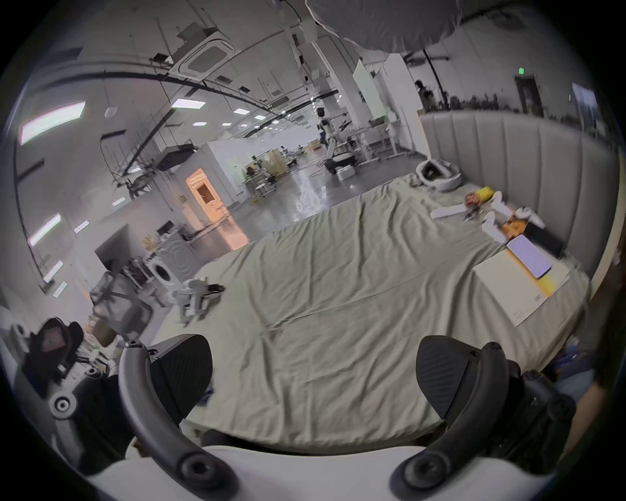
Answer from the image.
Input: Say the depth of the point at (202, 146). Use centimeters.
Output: approximately 568.9 centimeters
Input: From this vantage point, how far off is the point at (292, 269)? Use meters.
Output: approximately 0.774 meters
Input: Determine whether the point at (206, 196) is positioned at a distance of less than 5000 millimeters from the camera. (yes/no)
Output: no
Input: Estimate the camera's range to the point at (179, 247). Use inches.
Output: approximately 95.0 inches
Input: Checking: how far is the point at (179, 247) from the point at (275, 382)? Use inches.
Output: approximately 112.5 inches
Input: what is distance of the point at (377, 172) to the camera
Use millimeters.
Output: approximately 2955 millimeters
